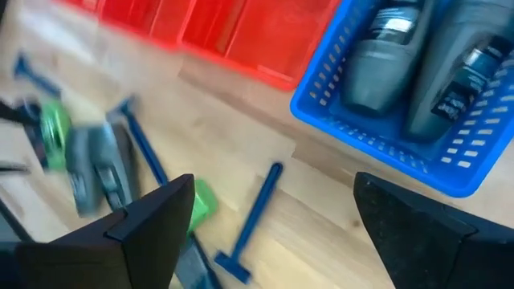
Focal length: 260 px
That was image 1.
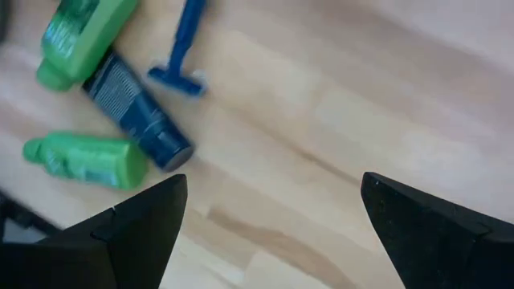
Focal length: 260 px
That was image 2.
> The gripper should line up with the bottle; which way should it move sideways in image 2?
left
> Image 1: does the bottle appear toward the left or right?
right
